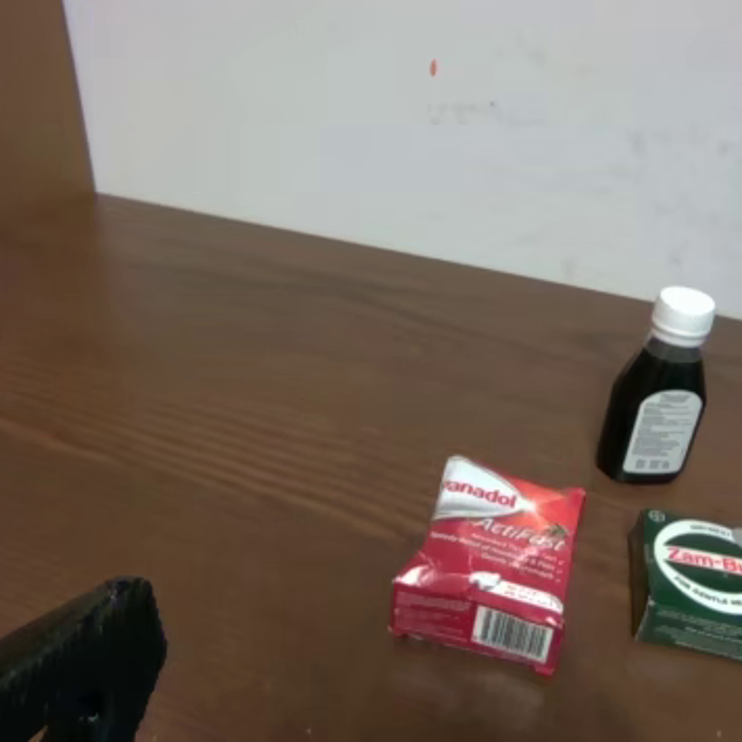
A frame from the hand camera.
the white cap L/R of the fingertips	Right
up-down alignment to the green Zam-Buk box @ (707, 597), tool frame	14.1 centimetres down
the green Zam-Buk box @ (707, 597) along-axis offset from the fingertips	14.4 centimetres
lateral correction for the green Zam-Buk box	Right
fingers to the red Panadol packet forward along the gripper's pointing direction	13.1 centimetres
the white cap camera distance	33.5 centimetres
